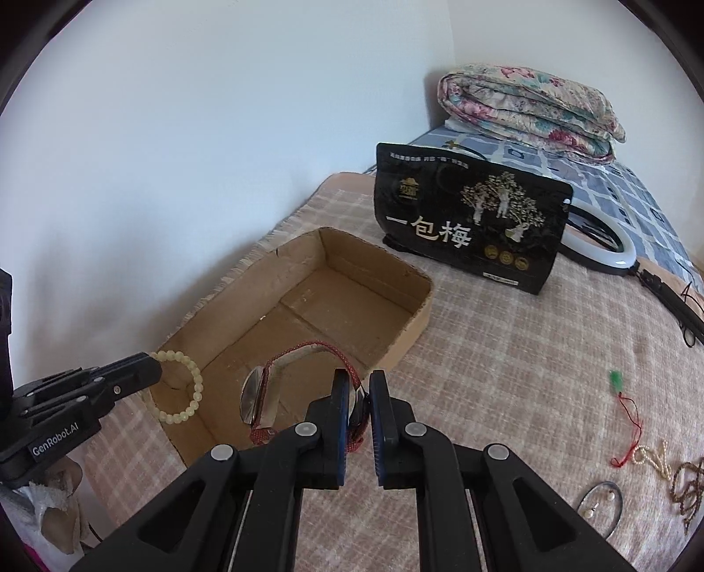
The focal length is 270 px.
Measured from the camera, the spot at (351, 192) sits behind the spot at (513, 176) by 28 centimeters.
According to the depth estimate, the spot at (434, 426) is 21 centimeters from the camera.
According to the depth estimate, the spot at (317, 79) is 39 centimeters from the camera.
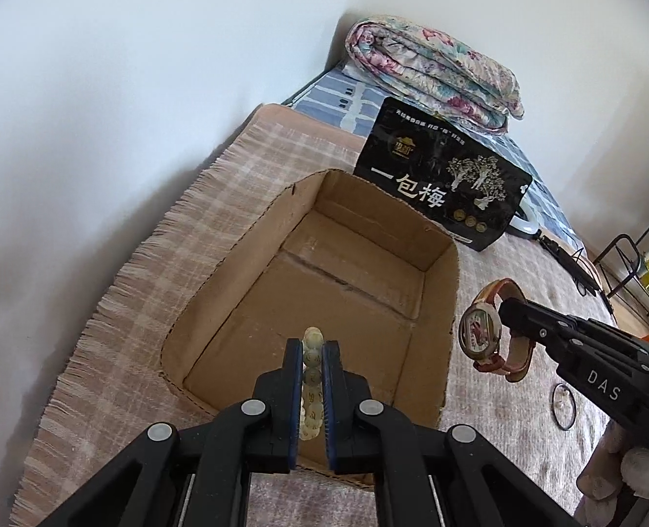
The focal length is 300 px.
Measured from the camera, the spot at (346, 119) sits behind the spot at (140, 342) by 46 centimeters.
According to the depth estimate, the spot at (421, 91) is 97 centimeters from the camera.
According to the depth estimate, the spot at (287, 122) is 49 centimeters from the camera.
